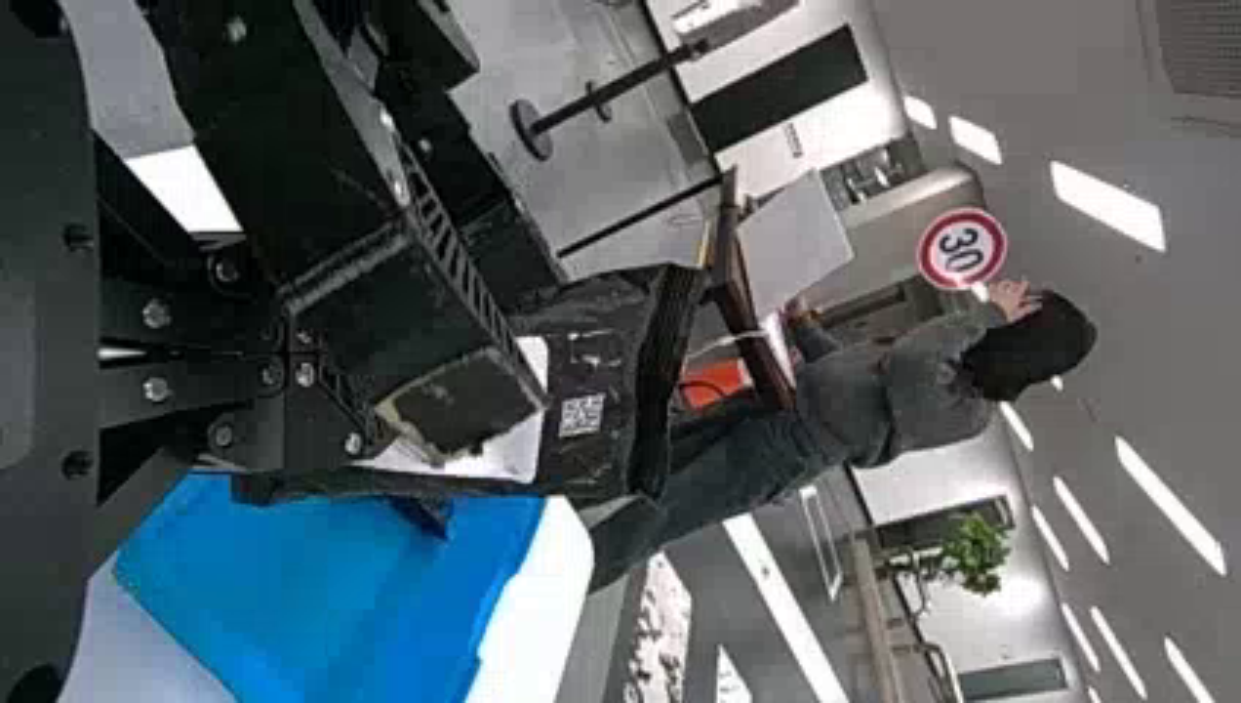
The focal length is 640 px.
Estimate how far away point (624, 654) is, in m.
2.29
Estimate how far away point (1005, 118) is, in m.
4.60
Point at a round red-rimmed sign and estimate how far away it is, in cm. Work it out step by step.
Position in the image: (964, 247)
Edge pixels: (961, 209), (961, 288)
Span in pixels = 288 - 209 = 79 px
Physical span ≈ 44.8 cm
Distance from the camera = focal length · physical span / span in pixels = 640 · 44.8 / 79 = 362.9 cm
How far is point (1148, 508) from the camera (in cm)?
458.7
